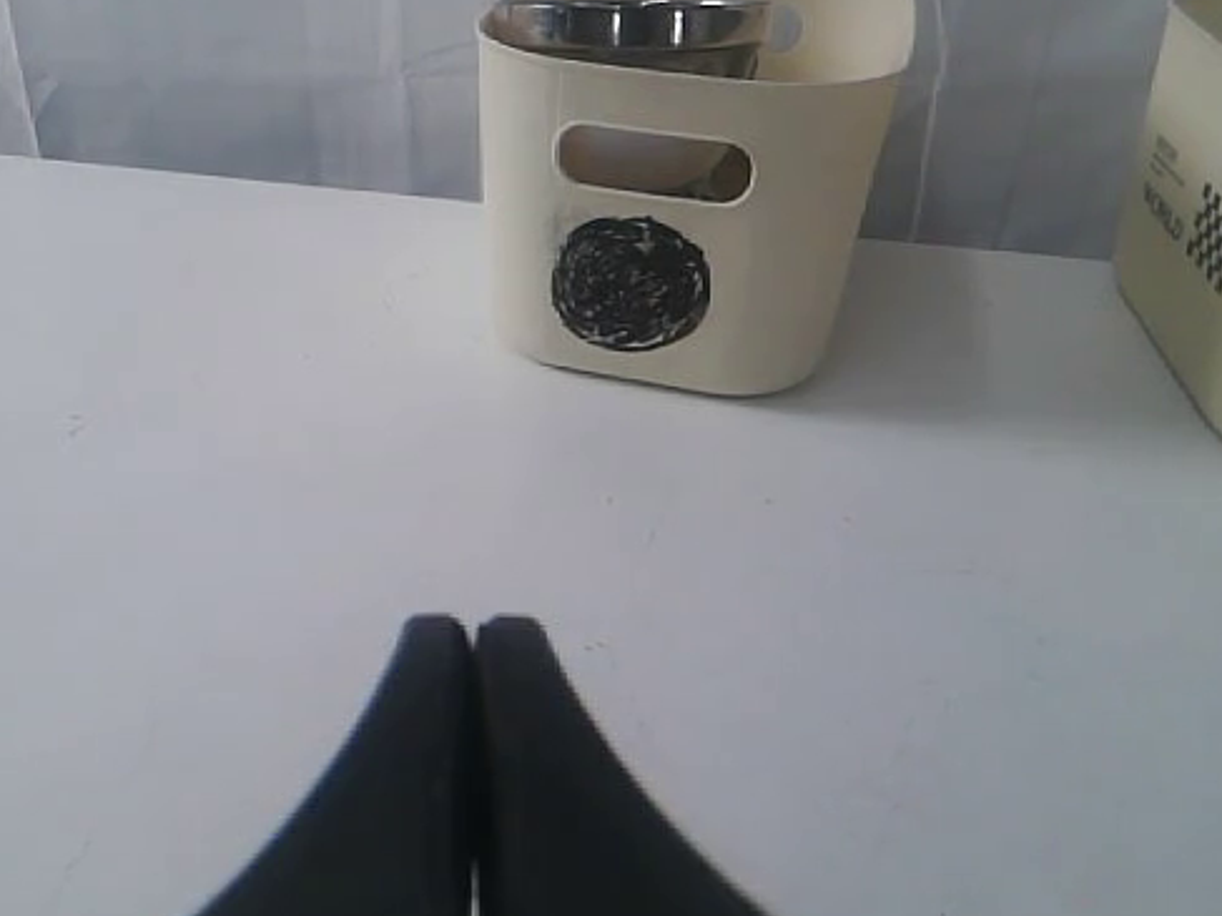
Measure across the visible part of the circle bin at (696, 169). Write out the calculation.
Real size ≈ 18.0 cm
Edge pixels: (482, 153), (870, 184)
Size in the image = √((870 − 482)² + (184 − 153)²) = 389 px
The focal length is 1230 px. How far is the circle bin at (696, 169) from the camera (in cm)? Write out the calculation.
Depth = focal length × real size / size in the image = 1230 × 18.0 / 389 = 56.9 cm
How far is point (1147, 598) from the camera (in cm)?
46.7
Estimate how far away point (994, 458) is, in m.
0.55
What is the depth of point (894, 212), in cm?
80.5
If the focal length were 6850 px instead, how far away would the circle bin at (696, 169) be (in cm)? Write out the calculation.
Depth = focal length × real size / size in the image = 6850 × 18.0 / 389 = 317.0 cm
